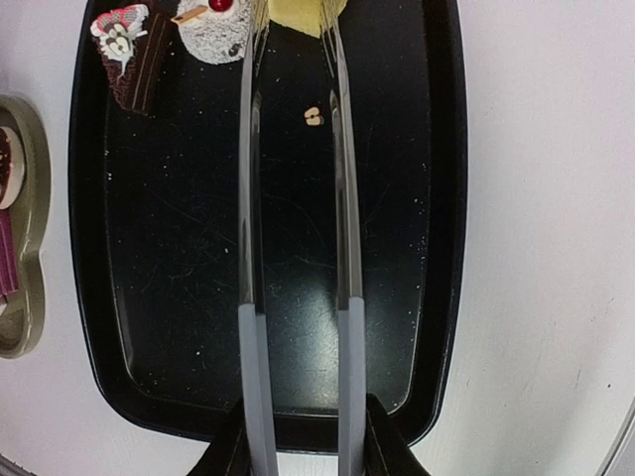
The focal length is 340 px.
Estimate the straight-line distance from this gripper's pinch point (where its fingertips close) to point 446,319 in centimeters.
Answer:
11.1

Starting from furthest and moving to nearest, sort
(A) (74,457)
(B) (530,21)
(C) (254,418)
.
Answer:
(A) (74,457)
(B) (530,21)
(C) (254,418)

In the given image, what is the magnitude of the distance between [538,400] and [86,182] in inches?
14.19

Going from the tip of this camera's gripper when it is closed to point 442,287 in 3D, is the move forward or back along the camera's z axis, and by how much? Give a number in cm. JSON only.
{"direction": "forward", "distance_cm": 8.8}

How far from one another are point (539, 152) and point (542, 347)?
134mm

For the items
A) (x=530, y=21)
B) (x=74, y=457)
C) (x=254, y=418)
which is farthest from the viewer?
(x=74, y=457)

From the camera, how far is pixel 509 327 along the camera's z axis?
195mm

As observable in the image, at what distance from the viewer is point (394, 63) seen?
0.180 metres

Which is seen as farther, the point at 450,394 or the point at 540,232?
the point at 450,394

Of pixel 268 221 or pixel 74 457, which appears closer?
pixel 268 221

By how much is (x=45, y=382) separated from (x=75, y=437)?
0.066 metres

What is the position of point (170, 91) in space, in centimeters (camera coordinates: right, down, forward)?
(-9.1, -9.5, 19.4)

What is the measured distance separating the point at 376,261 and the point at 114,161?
0.185 metres

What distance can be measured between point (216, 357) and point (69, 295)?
0.439 feet

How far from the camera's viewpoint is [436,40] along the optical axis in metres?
0.168

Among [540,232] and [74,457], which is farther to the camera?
[74,457]

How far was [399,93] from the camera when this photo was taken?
18.2cm

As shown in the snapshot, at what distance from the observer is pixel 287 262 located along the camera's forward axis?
0.202m

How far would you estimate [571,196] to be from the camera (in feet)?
0.587

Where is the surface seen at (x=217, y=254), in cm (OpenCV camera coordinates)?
(-5.7, 1.0, 20.5)

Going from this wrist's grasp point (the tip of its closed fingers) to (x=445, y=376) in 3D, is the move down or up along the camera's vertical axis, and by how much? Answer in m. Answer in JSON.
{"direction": "down", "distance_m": 0.028}

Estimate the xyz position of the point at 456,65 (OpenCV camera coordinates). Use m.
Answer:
(0.078, -0.092, 0.154)

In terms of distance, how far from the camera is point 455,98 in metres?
0.158

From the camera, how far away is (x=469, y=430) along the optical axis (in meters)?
0.208

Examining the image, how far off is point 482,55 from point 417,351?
7.60 inches

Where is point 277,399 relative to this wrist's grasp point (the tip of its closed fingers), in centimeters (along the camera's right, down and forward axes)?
(-2.2, 5.8, 12.3)

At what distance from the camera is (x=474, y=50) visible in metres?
0.174
